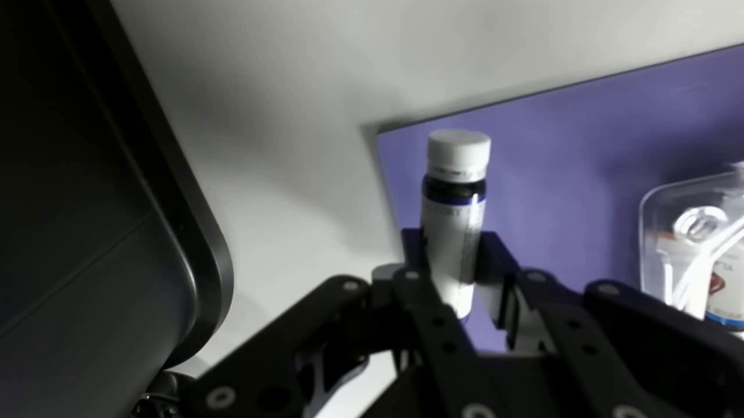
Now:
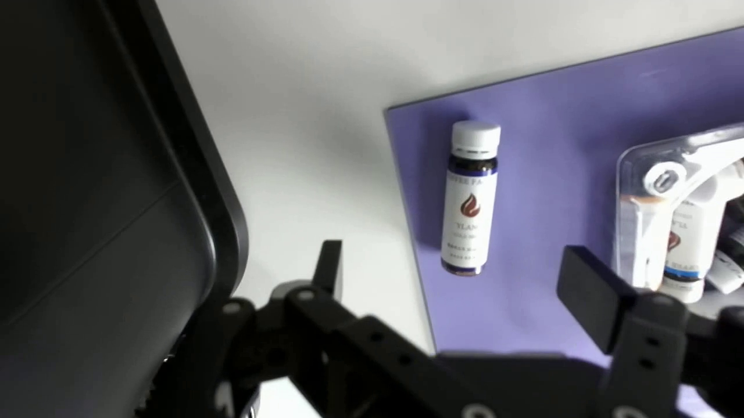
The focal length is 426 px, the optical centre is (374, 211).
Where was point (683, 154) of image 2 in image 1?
[724, 197]
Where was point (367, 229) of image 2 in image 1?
[359, 263]
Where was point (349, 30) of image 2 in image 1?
[329, 48]
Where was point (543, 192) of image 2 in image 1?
[558, 224]
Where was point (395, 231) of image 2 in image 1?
hidden
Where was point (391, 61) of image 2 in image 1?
[378, 80]
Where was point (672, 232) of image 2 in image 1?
[714, 274]
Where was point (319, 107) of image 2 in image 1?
[301, 132]
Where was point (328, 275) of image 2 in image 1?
on the gripper
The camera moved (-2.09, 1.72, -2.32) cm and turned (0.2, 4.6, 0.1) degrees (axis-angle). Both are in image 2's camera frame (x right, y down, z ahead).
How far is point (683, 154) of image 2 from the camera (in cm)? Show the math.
In image 1: (724, 197)
Lens distortion: small
Without the rotation = (724, 197) rotated by (-0.2, -4.6, -0.1) degrees = (670, 199)
Parallax in y = 199 − 154 = 45 px
Pixels from centre = 199 − 211 = -12 px
Depth = (focal length × move down − pixels from centre × move ahead) ÷ parallax = (426 × 1.72 − (-12) × (-2.32)) ÷ 45 = (732.72 − 27.84) ÷ 45 = 704.88 ÷ 45 = 15.7 cm
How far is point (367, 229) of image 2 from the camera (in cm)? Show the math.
In image 1: (359, 263)
Lens distortion: small
Without the rotation = (359, 263) rotated by (-0.2, -4.6, -0.1) degrees = (325, 265)
Parallax in x = 325 − 367 = -42 px
Pixels from centre = 325 − 374 = -49 px
Depth = (focal length × move right − pixels from centre × move ahead) ÷ parallax = (426 × (-2.09) − (-49) × (-2.32)) ÷ (-42) = (-890.34 − 113.68) ÷ (-42) = -1004.02 ÷ (-42) = 23.9 cm
